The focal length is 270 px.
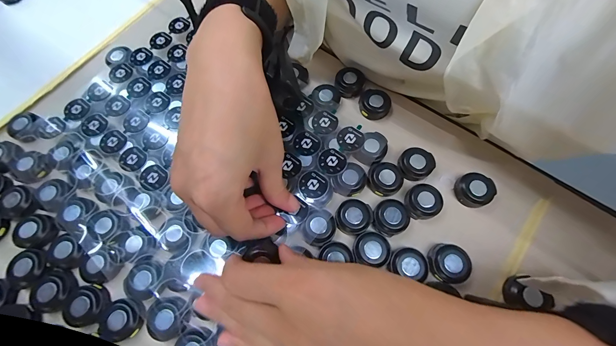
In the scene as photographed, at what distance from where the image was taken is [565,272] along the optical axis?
23.0 cm

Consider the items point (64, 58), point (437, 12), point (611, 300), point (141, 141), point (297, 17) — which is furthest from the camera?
point (64, 58)

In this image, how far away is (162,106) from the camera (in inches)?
10.43

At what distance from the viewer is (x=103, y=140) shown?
25.4 centimetres

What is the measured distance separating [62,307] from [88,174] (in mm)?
109

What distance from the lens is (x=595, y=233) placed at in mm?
232

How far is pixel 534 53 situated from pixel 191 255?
0.857 ft

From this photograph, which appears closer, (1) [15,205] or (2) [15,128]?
(1) [15,205]

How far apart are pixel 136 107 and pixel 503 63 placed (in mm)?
301

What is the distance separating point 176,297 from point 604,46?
0.314m

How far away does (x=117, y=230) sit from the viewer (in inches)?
8.87

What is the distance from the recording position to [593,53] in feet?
0.492

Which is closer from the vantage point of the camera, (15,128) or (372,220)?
(372,220)

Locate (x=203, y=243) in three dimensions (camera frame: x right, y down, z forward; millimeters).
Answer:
(-85, 58, 222)

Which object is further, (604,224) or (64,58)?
(64,58)

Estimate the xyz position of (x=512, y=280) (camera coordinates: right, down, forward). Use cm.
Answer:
(15.7, 8.3, 20.9)

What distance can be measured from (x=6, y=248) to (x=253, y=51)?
0.925 feet

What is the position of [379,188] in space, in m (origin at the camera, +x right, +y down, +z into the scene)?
(0.064, 0.014, 0.241)

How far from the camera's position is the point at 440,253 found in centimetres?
21.3

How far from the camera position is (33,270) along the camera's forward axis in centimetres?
21.7

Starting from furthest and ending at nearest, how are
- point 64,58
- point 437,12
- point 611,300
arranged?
1. point 64,58
2. point 437,12
3. point 611,300

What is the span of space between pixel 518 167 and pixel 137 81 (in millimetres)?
383

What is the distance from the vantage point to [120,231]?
0.739 ft
